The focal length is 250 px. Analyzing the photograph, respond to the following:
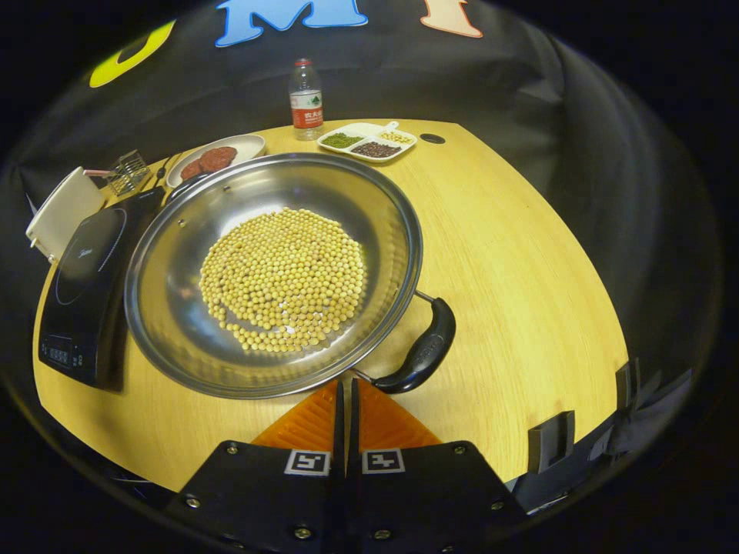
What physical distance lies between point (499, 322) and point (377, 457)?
20.1 centimetres

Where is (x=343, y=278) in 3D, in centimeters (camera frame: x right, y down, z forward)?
(-2.3, 0.1, 21.6)

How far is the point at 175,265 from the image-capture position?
0.197 meters

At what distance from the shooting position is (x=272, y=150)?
0.412 m

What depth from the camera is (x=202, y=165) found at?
13.24 inches

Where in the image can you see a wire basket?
(127, 171)

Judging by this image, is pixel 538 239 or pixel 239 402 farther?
pixel 538 239

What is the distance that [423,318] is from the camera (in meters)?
0.218

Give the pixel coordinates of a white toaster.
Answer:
(60,211)

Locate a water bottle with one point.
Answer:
(305, 100)

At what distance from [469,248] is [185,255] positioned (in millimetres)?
319

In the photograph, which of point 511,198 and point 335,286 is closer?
point 335,286

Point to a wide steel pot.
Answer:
[175,323]

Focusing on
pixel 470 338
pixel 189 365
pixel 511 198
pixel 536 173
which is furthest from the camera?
pixel 536 173

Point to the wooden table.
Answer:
(513, 261)

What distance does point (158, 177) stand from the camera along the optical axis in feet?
1.074

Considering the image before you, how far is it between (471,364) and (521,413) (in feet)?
0.270

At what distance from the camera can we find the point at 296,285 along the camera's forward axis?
0.211 meters

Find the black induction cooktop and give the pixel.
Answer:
(78, 296)

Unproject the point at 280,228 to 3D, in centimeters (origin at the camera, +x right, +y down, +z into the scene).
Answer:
(-9.4, -6.0, 24.6)

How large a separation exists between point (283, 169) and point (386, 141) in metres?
0.252

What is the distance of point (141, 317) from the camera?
0.138 metres

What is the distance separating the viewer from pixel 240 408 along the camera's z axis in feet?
0.519
